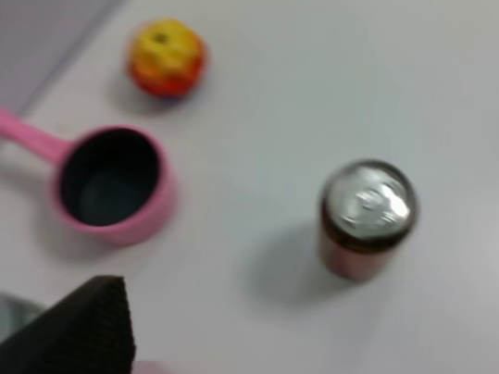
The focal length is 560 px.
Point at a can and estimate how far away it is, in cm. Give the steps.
Pixel: (368, 203)
Edge pixels: (320, 220), (415, 220)
Apparent size = 415 - 320 = 95 px
Real size ~ 5.9 cm
Distance from the camera = focal length * real size / apparent size = 560 * 5.9 / 95 = 34.8 cm
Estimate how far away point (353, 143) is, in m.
0.487
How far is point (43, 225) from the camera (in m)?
0.466
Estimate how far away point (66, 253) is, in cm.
45.4
